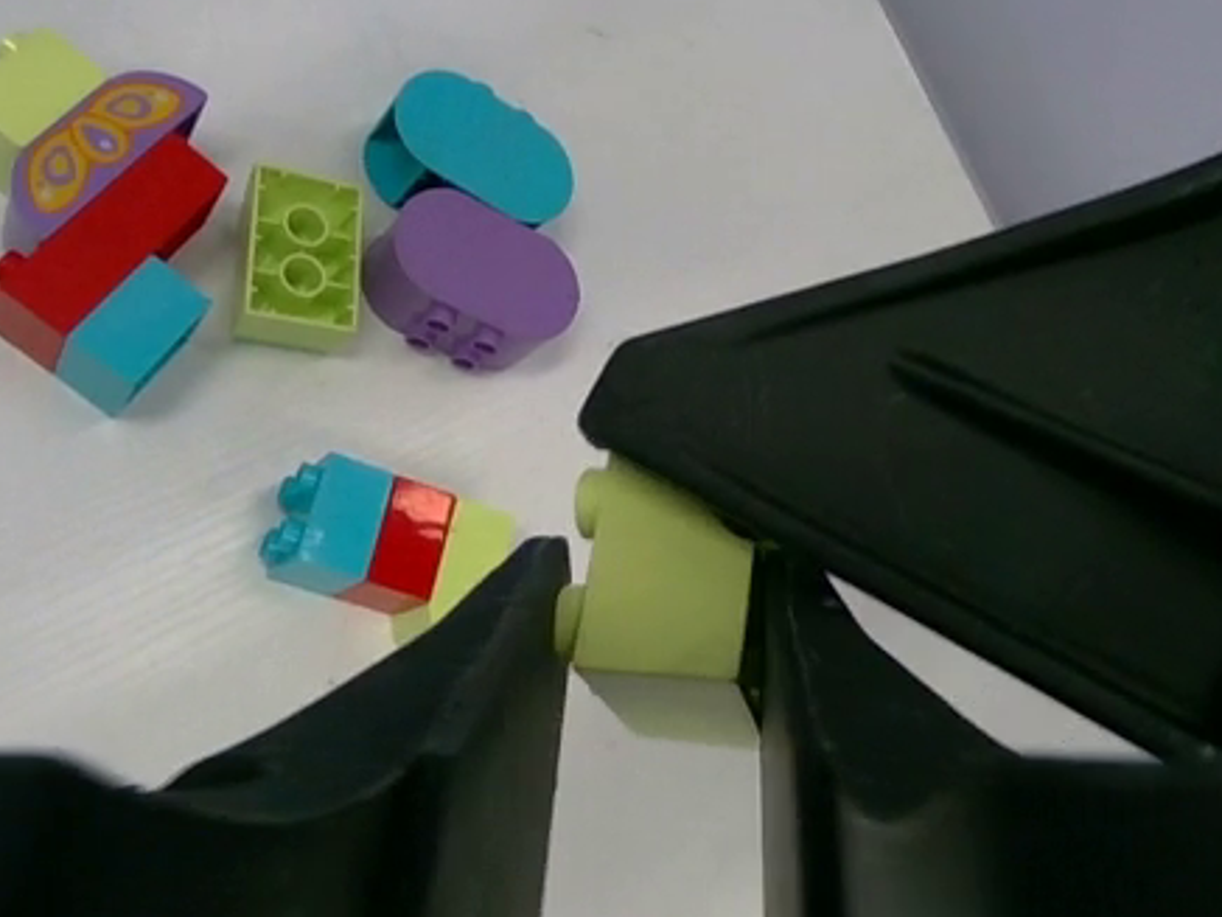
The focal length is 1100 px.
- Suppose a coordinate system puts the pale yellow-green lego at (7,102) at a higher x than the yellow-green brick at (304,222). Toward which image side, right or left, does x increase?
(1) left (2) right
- (1) left
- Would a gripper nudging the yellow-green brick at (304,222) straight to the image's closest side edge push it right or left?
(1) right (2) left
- (2) left
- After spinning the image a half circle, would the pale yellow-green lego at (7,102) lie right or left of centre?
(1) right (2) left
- (1) right
